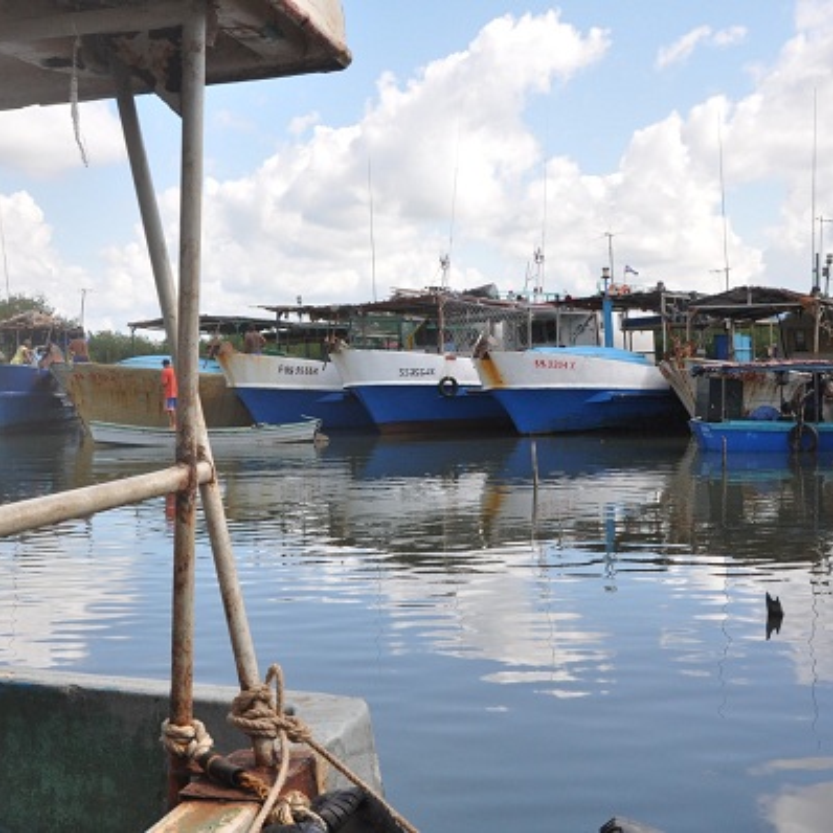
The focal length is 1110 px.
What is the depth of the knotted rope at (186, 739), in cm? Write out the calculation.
Edge pixels: (159, 739), (213, 739)
Physical size ≈ 13.3 cm
Size in pixels = 213 - 159 = 54 px
Distance = focal length * physical size / size in pixels = 1110 * 13.3 / 54 = 273.4 cm
